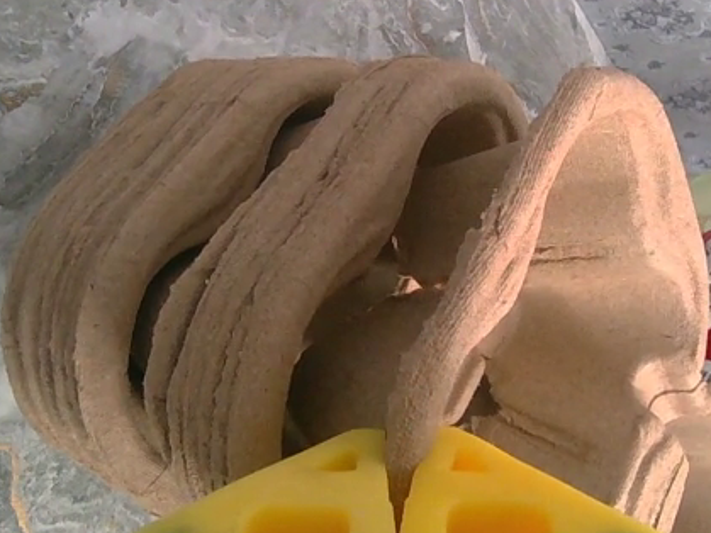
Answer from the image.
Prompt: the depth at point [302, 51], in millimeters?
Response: In camera coordinates, point [302, 51] has a depth of 254mm.

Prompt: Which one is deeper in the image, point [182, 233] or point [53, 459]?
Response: Of the two, point [53, 459] and point [182, 233], the farther is point [53, 459].

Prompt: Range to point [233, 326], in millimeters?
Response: In this image, the depth of point [233, 326] is roughly 100mm.

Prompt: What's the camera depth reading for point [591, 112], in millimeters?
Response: The depth of point [591, 112] is 98mm.

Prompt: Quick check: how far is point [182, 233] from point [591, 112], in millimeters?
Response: Going straight from point [182, 233] to point [591, 112] covers 71mm.

